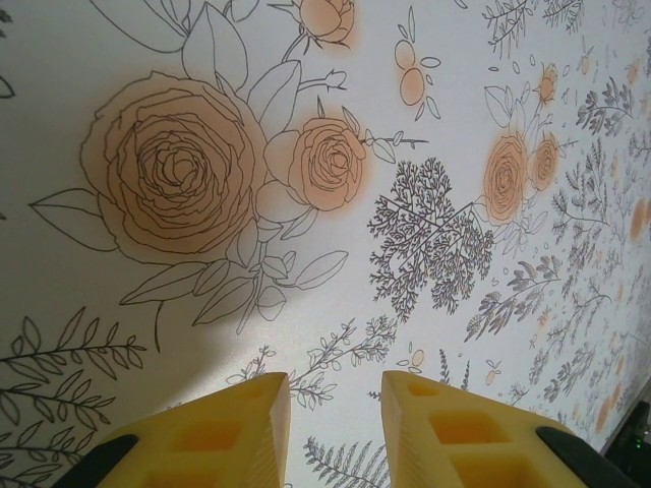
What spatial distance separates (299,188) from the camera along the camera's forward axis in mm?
107

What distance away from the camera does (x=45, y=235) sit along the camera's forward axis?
2.83 inches

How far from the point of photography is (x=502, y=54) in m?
0.162

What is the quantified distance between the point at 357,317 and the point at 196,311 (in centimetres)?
5.6

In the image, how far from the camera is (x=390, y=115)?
125 mm

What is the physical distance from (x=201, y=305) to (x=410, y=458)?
57 mm

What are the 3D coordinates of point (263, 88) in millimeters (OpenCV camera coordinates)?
(-16, -38, 95)

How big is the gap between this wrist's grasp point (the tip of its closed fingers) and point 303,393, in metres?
0.032

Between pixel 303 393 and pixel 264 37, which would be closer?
pixel 264 37

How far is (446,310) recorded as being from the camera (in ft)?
0.548

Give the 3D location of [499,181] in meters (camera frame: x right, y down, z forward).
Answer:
(0.077, -0.028, 0.178)

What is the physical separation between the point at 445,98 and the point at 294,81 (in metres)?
0.066

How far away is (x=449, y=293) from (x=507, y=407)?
97mm

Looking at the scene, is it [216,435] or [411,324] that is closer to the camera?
[216,435]

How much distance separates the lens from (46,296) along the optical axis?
0.074 m

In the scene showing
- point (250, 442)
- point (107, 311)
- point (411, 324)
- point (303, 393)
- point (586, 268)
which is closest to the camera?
point (250, 442)

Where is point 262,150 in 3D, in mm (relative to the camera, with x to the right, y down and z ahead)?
(-16, -23, 98)

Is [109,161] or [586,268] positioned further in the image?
[586,268]

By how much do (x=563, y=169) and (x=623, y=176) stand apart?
12.2 centimetres

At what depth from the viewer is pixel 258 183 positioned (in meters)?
0.099

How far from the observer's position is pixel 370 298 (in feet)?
0.441

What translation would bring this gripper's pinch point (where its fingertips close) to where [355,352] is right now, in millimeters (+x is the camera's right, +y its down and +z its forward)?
(7, 2, 40)

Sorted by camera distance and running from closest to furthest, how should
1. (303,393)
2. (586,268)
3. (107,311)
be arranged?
(107,311), (303,393), (586,268)

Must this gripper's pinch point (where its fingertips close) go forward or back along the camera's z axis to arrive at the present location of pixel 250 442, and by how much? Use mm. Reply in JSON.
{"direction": "back", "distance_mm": 33}

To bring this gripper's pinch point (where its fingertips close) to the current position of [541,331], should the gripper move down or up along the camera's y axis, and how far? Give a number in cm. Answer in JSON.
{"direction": "down", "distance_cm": 2.0}

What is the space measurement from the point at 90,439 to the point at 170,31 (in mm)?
87

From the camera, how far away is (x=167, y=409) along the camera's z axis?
0.307 feet
